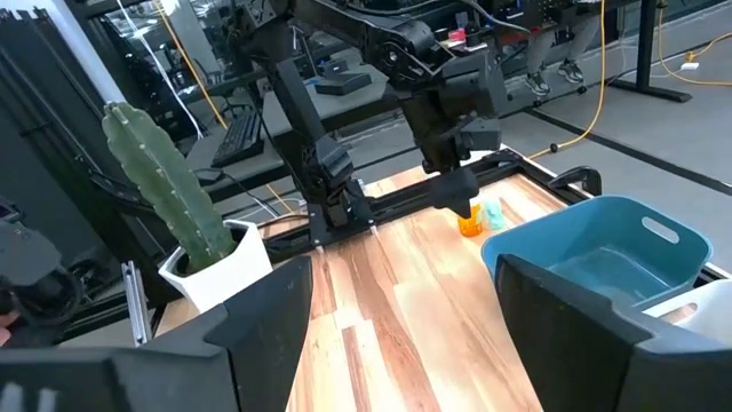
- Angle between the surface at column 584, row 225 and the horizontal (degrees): 81
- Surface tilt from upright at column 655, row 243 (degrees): 14
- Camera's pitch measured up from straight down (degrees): 60
